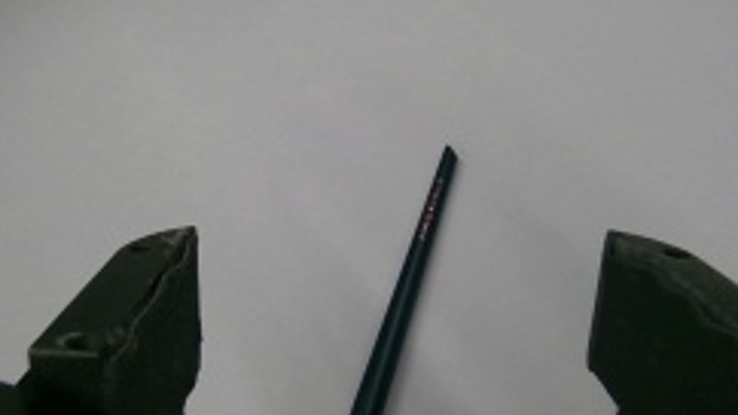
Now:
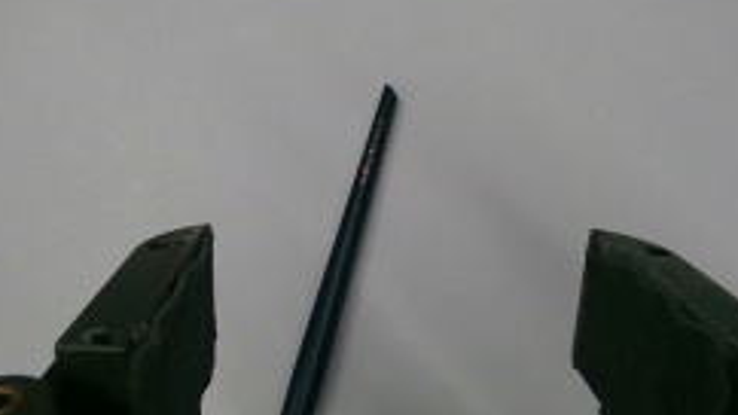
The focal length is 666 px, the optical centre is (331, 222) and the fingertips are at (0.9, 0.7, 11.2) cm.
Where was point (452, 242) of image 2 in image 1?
[508, 297]
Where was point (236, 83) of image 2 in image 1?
[306, 140]
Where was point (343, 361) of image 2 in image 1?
[398, 407]
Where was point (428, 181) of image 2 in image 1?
[486, 238]
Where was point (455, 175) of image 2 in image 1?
[513, 233]
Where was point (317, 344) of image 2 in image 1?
[374, 388]
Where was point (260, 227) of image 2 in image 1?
[323, 276]
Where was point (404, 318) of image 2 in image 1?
[459, 368]
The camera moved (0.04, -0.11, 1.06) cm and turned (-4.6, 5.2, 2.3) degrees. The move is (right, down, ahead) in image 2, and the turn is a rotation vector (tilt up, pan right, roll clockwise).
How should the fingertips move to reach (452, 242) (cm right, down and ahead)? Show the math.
Match in image 1: (508, 297)
Lens distortion: small
Without the rotation = (508, 297) rotated by (4.6, -5.2, -2.3) degrees = (446, 236)
Parallax in x = 446 − 452 = -6 px, too small to triangulate
Depth ≈ 17.9 cm
Right of the camera = (x − centre x) × depth ÷ focal length = (452 − 331) × 17.9 ÷ 666 = 3.3 cm
Down from the camera = (y − centre y) × depth ÷ focal length = (242 − 222) × 17.9 ÷ 666 = 0.5 cm
Offset = (right, down, depth) − fingertips = (3.3, 0.5, 17.9) − (0.9, 0.7, 11.2) = (2.4, -0.2, 6.7) cm
If I closed now, would that point be between the fingertips? no
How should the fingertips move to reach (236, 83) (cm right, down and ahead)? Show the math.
Match in image 1: (306, 140)
Lens distortion: small
Without the rotation = (306, 140) rotated by (4.6, -5.2, -2.3) degrees = (240, 86)
Parallax in x = 240 − 236 = 4 px, too small to triangulate
Depth ≈ 21.4 cm
Right of the camera = (x − centre x) × depth ÷ focal length = (236 − 331) × 21.4 ÷ 666 = -3.1 cm
Down from the camera = (y − centre y) × depth ÷ focal length = (83 − 222) × 21.4 ÷ 666 = -4.5 cm
Offset = (right, down, depth) − fingertips = (-3.1, -4.5, 21.4) − (0.9, 0.7, 11.2) = (-4.0, -5.2, 10.2) cm
If I closed now, would that point be between the fingertips? no
